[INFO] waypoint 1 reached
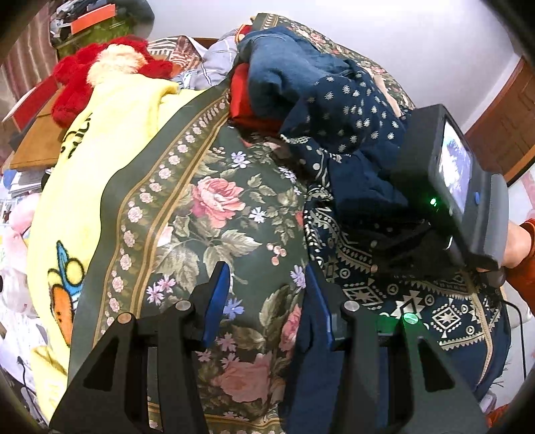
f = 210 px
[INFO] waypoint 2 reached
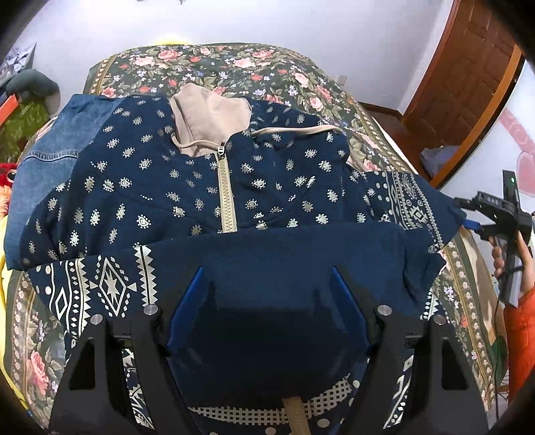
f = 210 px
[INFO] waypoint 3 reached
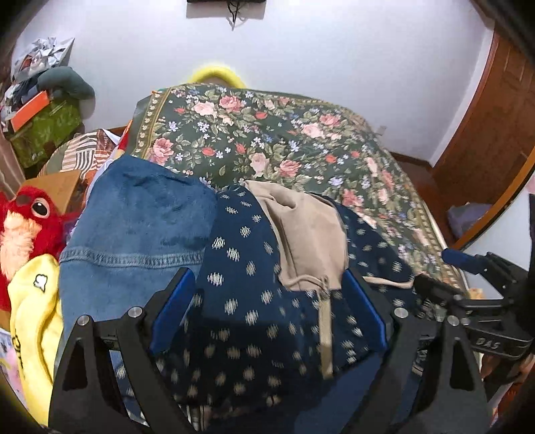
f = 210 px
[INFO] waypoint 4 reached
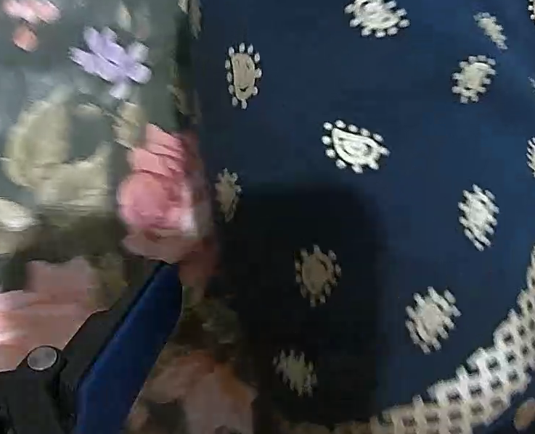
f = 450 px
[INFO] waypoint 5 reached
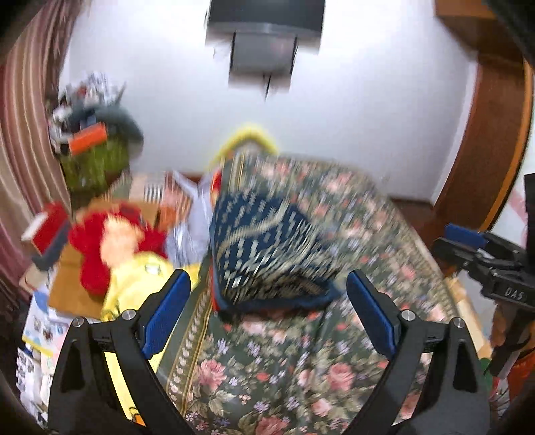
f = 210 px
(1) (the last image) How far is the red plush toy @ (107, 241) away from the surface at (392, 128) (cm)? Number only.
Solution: 192.1
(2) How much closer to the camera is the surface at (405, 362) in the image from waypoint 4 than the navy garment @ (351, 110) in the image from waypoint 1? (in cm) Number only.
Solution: 12.4
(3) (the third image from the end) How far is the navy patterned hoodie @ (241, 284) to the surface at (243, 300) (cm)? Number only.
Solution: 1.3
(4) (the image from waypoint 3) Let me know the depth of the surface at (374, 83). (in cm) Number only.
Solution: 103.7
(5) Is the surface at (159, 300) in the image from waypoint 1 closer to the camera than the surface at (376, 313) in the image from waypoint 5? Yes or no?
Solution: No.
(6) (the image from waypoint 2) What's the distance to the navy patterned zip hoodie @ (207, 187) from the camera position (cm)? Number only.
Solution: 19.1
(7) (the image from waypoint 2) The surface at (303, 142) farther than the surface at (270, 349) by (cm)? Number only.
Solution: 7.1
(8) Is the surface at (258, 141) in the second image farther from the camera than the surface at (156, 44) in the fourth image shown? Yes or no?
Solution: Yes.
